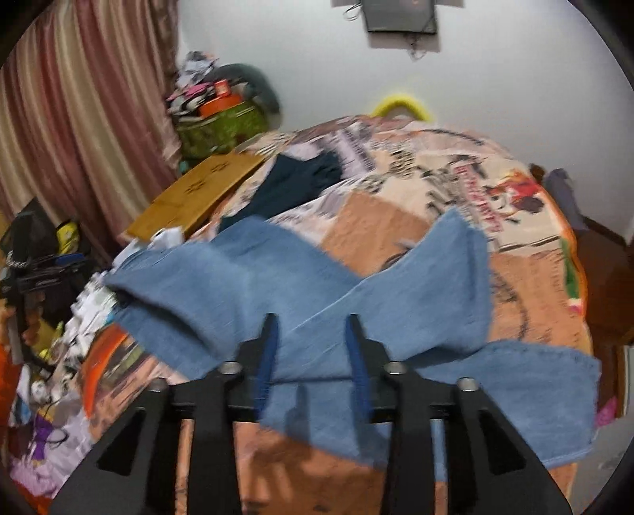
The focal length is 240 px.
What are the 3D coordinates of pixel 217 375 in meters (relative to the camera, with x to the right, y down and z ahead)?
(-0.030, 0.037, 0.070)

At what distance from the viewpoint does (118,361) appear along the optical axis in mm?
197

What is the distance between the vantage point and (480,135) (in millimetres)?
577

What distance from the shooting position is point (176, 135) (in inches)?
59.85

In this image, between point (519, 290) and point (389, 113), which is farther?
point (389, 113)

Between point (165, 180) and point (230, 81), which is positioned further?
point (165, 180)

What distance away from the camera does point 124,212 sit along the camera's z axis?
1.27m

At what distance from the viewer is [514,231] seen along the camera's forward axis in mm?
334

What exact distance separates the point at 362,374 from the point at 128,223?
1.79 m

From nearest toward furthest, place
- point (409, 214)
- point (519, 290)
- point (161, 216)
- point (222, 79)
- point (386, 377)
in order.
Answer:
point (386, 377), point (519, 290), point (409, 214), point (161, 216), point (222, 79)

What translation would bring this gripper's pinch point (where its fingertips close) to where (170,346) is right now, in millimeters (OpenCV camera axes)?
(-136, 44, 70)

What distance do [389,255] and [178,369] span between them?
0.29 m

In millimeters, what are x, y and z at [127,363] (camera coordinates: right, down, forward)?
(-196, 109, 193)

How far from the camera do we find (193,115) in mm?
1311

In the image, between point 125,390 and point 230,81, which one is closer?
point 125,390

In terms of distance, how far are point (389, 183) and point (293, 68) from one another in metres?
1.44

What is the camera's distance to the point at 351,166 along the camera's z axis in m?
0.64

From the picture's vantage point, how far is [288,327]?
221 millimetres

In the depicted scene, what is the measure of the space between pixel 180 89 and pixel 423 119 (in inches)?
68.50

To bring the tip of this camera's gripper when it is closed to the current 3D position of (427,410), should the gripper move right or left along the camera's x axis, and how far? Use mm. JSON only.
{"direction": "right", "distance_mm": 32}

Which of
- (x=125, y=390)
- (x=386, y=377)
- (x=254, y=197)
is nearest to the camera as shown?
(x=386, y=377)

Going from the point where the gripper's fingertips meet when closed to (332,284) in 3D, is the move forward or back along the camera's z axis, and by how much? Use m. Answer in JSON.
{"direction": "forward", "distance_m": 0.139}

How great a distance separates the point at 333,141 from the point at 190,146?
4.608ft

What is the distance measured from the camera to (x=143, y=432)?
4.2cm

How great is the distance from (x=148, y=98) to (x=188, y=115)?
416 mm

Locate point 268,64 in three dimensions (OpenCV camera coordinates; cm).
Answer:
(-28.8, -137.7, 127.0)

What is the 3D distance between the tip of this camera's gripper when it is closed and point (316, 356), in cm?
7.9
